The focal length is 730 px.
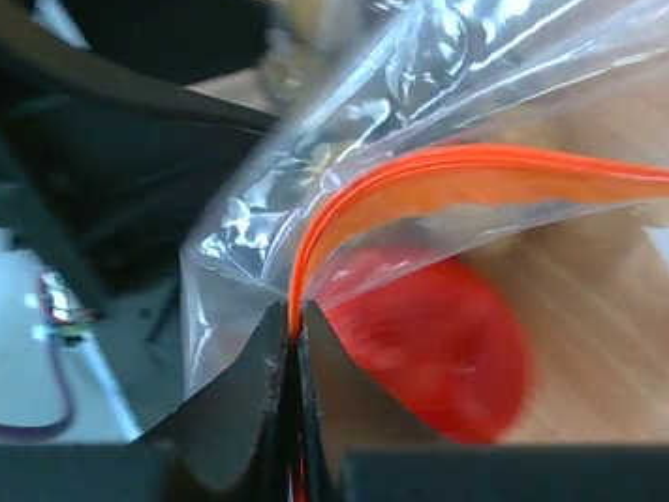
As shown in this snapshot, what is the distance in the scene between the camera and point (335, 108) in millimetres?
204

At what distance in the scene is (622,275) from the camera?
19.9 centimetres

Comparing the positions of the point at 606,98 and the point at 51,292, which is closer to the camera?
the point at 606,98

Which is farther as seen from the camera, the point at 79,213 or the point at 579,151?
the point at 579,151

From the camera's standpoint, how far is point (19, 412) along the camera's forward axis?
0.466 m

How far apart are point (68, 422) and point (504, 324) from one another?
30.2 centimetres

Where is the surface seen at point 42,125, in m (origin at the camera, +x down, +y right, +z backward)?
(-0.029, -0.068, -0.166)

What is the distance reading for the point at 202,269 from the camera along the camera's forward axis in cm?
20.0

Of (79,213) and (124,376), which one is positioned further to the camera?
(124,376)

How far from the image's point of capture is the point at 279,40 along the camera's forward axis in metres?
0.257

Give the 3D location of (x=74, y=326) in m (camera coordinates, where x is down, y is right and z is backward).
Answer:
(0.043, -0.148, -0.408)

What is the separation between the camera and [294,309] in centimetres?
13.7

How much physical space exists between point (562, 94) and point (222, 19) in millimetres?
115

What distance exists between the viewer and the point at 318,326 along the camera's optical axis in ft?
0.439

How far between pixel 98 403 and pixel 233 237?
23.2 centimetres

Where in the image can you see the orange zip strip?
(555, 173)

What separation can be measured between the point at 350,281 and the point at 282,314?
0.047 metres

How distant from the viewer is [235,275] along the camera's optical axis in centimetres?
19.9
